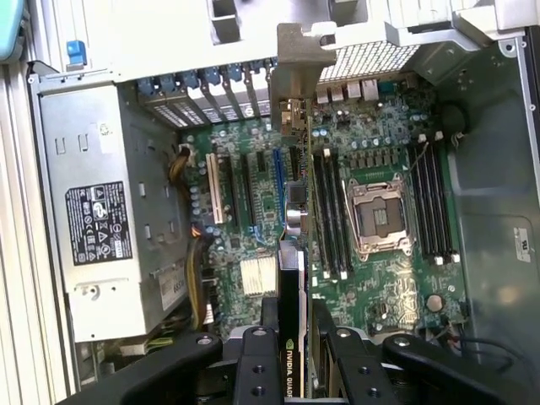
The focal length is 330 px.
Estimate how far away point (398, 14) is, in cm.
42.6
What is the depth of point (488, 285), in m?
0.359
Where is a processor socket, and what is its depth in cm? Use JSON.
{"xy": [377, 210], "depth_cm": 40.7}
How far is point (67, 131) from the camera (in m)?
0.275
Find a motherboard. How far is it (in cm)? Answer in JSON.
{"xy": [386, 274], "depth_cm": 40.9}
